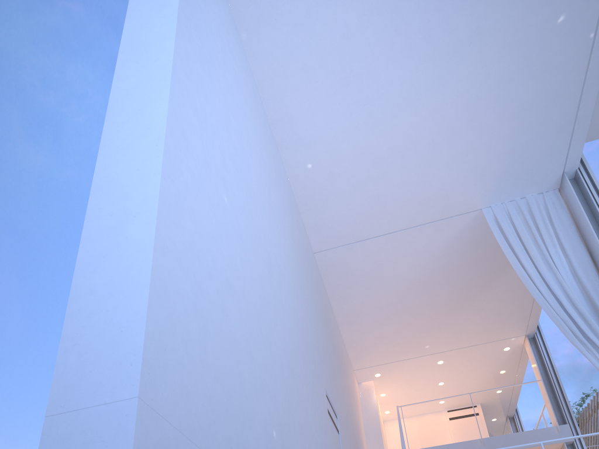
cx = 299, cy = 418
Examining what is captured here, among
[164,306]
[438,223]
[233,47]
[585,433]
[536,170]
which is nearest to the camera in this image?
[164,306]

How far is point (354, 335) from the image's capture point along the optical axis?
4599mm

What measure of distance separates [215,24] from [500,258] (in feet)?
8.99

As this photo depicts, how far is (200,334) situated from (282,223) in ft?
5.41

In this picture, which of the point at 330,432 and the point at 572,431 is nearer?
the point at 330,432

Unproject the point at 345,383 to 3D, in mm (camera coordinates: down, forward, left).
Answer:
(-292, 4112, -392)

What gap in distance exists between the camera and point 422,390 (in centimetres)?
562

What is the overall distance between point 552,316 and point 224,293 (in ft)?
7.50

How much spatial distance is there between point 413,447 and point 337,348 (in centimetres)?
245

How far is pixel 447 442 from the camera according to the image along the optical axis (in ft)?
19.4

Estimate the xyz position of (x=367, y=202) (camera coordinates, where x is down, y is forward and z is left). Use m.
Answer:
(-1.47, 3.28, -0.47)

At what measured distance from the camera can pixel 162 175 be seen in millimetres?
1117

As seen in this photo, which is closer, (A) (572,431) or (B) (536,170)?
(B) (536,170)

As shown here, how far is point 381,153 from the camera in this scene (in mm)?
2975

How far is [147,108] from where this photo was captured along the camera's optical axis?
1259 millimetres

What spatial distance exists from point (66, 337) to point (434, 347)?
435 cm

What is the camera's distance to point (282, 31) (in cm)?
237

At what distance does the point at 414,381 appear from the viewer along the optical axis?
214 inches

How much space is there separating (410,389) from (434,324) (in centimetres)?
118

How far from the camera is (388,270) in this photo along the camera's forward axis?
12.7ft

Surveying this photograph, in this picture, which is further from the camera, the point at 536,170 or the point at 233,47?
the point at 536,170

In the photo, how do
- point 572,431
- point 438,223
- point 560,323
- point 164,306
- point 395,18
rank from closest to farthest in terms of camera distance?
1. point 164,306
2. point 395,18
3. point 560,323
4. point 438,223
5. point 572,431

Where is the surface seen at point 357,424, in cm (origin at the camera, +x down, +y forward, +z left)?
(6, 444, -53)
